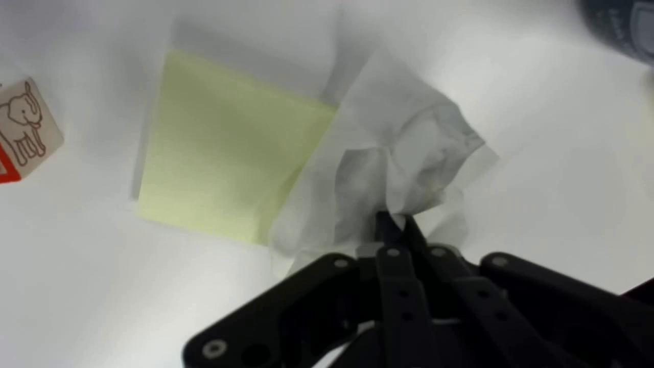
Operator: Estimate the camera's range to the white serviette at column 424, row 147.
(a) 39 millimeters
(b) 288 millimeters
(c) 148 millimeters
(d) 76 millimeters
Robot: c
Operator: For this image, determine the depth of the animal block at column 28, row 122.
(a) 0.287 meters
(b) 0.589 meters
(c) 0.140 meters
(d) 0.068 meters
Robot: c
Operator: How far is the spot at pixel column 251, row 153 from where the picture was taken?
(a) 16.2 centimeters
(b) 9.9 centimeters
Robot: a
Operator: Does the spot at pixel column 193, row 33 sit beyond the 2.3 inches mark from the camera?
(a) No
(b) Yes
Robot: b
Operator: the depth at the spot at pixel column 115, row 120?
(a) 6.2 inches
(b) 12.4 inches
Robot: a
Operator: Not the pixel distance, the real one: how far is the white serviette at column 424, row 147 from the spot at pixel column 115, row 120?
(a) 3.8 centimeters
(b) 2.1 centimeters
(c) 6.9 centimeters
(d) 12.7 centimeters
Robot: d
